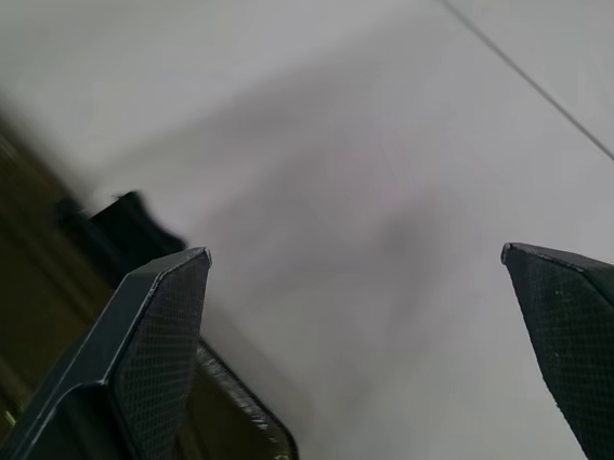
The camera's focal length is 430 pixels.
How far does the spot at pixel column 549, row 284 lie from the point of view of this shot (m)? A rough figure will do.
The depth is 0.08 m.
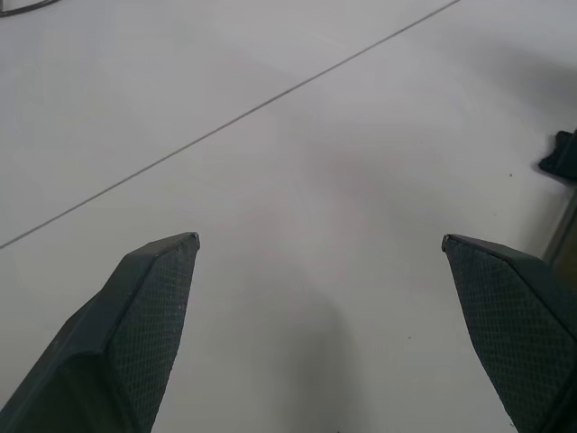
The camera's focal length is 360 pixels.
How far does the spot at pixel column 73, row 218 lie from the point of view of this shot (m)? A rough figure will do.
The depth is 0.17 m.
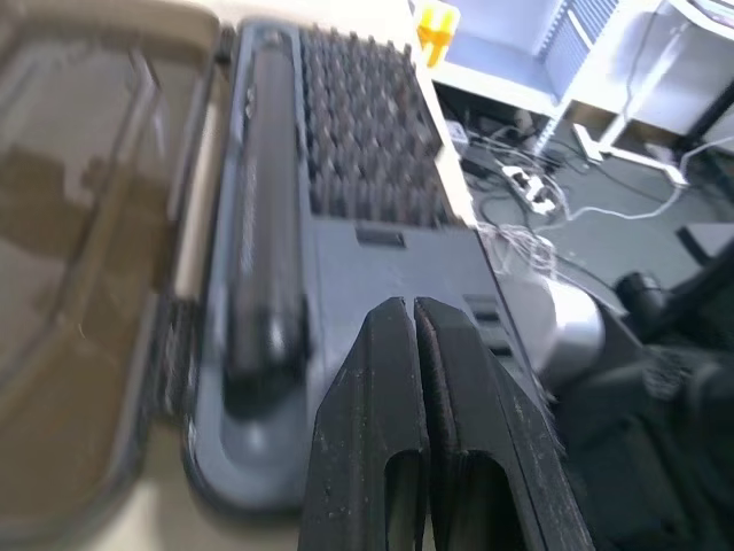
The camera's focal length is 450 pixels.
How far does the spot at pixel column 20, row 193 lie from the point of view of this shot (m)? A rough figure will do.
The depth is 0.12 m.
